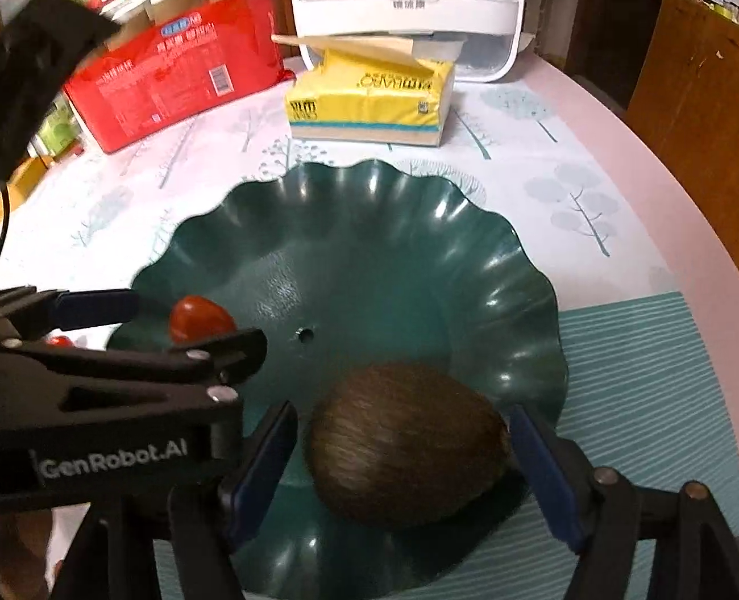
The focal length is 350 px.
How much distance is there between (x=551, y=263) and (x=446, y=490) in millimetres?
159

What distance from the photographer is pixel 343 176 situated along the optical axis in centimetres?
21.2

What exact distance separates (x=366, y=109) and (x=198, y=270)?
173 millimetres

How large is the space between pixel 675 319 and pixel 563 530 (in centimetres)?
18.9

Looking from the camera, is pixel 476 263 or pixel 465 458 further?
pixel 476 263

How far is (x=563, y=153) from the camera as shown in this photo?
253 mm

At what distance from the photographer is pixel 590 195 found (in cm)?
22.2

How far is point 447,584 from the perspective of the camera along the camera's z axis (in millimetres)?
108

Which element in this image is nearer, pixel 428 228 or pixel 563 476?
pixel 563 476

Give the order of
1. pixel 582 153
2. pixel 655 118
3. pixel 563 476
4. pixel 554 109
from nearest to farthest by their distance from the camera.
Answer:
pixel 563 476 → pixel 582 153 → pixel 554 109 → pixel 655 118

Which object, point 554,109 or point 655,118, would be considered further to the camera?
point 655,118

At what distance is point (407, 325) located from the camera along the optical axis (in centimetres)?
17.0

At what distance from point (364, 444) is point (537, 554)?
0.107m

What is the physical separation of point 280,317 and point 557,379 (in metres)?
0.139

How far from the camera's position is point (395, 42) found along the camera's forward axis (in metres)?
0.195

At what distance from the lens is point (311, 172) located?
21.4 cm

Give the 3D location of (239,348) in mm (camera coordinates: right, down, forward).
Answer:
(-47, 17, 119)

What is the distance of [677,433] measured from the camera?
0.123 metres

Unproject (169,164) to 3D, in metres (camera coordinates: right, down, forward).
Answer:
(-0.213, -0.142, 0.302)

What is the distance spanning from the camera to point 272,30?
317mm

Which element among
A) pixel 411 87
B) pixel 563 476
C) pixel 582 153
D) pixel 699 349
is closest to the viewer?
pixel 563 476

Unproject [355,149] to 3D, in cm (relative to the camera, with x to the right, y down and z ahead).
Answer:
(-1.4, -12.5, 26.9)

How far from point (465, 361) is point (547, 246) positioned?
10.2 cm
